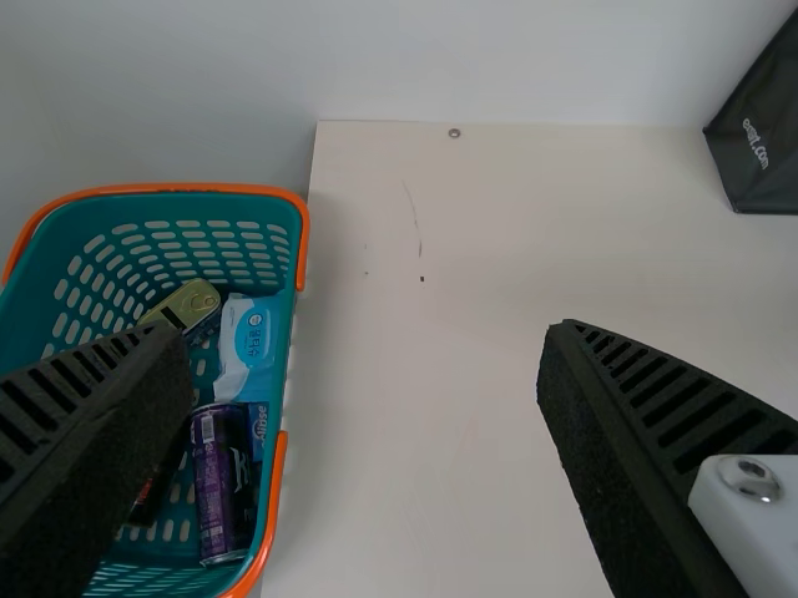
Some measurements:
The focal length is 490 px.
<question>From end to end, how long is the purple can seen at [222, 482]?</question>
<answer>My estimate is 155 mm.</answer>
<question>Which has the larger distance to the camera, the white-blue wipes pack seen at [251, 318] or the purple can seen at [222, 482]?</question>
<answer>I think the white-blue wipes pack.</answer>
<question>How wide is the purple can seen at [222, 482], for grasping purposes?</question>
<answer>56 mm</answer>
